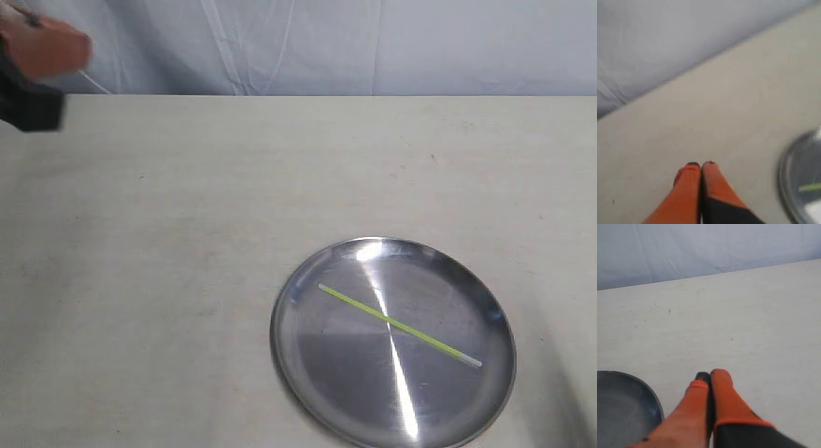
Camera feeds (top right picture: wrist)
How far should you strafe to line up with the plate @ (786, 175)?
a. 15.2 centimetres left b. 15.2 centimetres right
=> b
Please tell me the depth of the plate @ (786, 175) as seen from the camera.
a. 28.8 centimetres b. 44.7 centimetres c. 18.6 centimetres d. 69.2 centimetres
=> b
